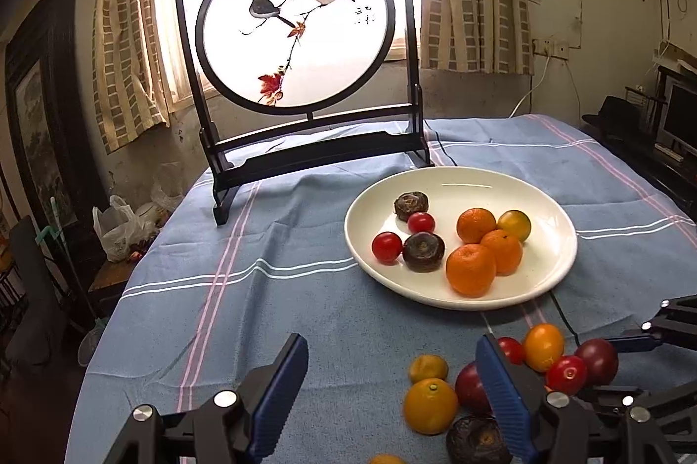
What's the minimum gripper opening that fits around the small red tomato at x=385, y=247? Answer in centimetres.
Roughly 3.0 centimeters
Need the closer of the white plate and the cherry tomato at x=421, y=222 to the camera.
The cherry tomato
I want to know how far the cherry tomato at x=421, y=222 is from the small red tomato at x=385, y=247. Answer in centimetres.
Roughly 6.2 centimeters
